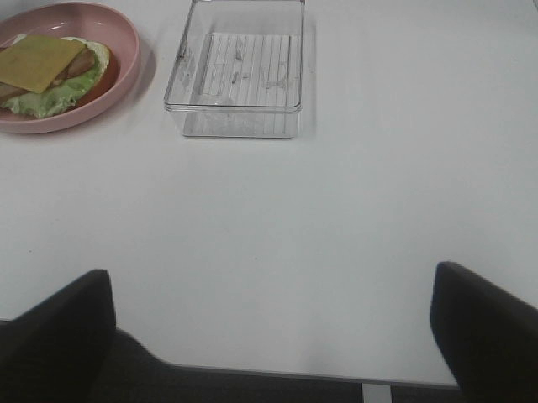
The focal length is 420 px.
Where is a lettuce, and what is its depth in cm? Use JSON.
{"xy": [56, 100], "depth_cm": 43.9}
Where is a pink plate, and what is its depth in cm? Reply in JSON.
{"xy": [96, 23], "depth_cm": 52.8}
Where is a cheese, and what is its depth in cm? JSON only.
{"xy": [30, 63], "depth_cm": 46.0}
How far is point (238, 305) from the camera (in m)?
0.334
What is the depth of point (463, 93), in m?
0.451
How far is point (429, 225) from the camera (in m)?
0.364
